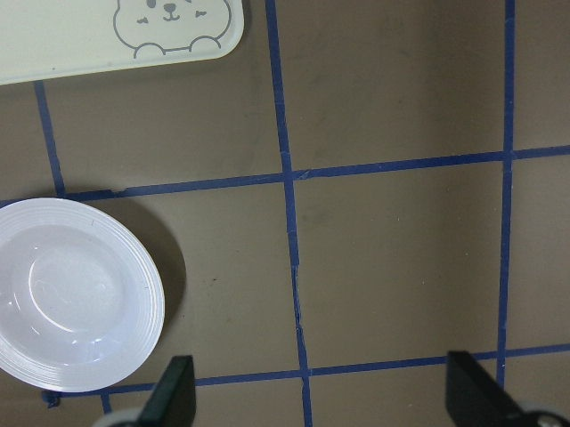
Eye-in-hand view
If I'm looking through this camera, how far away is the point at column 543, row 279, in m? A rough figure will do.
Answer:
That's 0.48 meters.
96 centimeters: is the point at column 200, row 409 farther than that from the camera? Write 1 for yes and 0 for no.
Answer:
0
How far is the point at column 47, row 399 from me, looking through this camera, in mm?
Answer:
That's 505 millimeters.
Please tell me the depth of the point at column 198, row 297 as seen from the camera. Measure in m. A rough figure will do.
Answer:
Around 0.48 meters.
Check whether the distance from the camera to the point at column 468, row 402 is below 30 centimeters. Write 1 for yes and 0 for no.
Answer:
1
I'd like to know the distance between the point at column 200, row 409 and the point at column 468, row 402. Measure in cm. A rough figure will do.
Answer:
Just about 46 centimeters.
